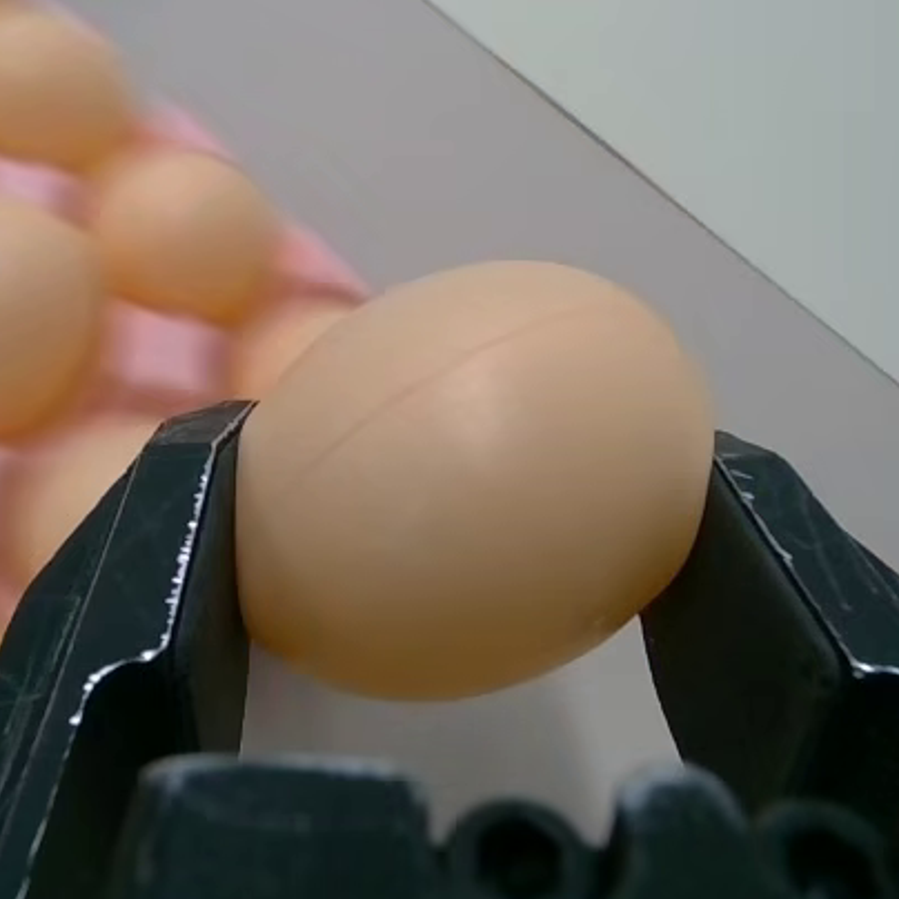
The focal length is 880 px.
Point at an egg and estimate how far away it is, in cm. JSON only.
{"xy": [470, 477], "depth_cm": 6.9}
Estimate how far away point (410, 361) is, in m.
0.074
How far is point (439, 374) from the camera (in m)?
0.072
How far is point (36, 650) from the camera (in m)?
0.061
